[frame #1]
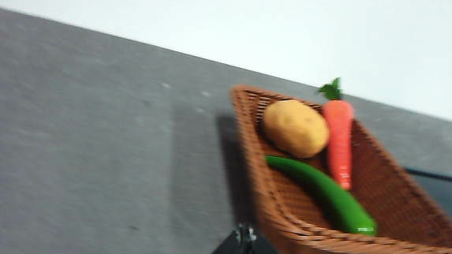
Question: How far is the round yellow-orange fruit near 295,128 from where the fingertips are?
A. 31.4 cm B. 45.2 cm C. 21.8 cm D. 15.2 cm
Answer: A

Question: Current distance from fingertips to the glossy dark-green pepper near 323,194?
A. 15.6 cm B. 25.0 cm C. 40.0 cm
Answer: B

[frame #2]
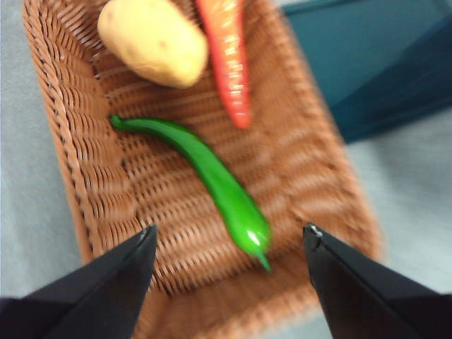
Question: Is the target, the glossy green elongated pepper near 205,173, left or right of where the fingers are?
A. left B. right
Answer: A

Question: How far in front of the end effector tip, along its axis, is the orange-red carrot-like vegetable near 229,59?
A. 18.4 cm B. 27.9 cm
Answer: A

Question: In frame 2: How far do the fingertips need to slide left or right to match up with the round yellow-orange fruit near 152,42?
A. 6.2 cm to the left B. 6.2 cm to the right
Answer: A

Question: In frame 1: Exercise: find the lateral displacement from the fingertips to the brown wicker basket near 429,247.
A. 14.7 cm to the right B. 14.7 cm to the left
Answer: A

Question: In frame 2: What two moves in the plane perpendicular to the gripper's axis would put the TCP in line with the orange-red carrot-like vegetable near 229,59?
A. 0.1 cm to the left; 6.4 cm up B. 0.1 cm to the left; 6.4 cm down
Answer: A

